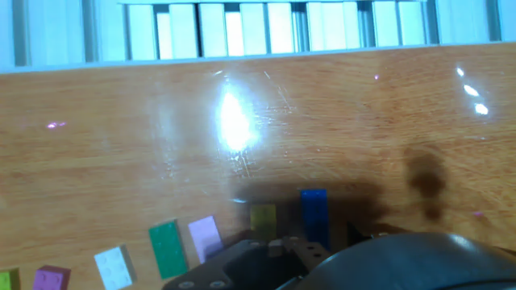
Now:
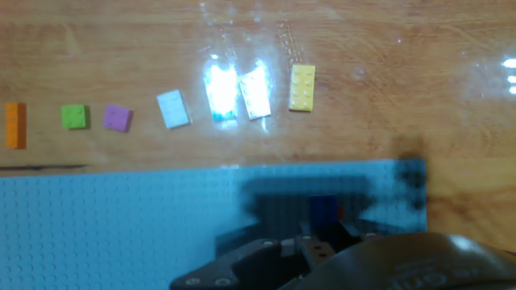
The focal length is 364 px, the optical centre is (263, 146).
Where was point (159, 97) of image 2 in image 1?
[97, 257]
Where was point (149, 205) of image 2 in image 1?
out of view
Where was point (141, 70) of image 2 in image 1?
[78, 221]
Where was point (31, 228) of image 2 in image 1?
out of view
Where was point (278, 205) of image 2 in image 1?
out of view
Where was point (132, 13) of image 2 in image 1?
[66, 157]
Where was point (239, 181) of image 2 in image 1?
out of view
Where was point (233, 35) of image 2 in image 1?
[182, 174]
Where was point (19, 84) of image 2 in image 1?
out of view
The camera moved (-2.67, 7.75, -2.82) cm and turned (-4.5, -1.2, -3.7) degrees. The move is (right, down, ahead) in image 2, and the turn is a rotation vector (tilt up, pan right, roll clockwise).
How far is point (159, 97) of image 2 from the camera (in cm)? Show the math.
In image 1: (97, 257)
Lens distortion: small
With the camera's turn undone = (97, 257) rotated by (4.5, 1.2, 3.7) degrees = (104, 215)
Disparity in y = 215 - 97 = 118 px
Pixels from centre = 215 - 146 = 69 px
Depth = (focal length · move down - pixels from centre · move ahead) / disparity = (364 · 7.75 - 69 · (-2.82)) / 118 = (2821 - (-194.58)) / 118 = 3015.58 / 118 = 25.6 cm
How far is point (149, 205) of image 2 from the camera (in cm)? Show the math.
In image 1: out of view, so can't triangulate
Depth by eye ≈ 26.6 cm
